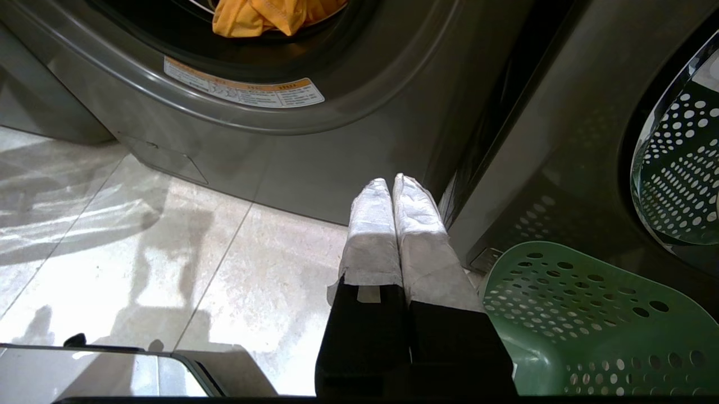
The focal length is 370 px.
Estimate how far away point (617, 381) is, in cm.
53.1
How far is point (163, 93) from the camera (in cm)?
53.2
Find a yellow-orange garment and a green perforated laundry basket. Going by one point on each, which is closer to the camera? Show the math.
Yellow-orange garment: pixel (245, 17), depth ~ 49.2 cm
Green perforated laundry basket: pixel (605, 334), depth ~ 55.2 cm
Comparison: 49.2 < 55.2
Closer to the camera: yellow-orange garment
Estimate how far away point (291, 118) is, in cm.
50.8
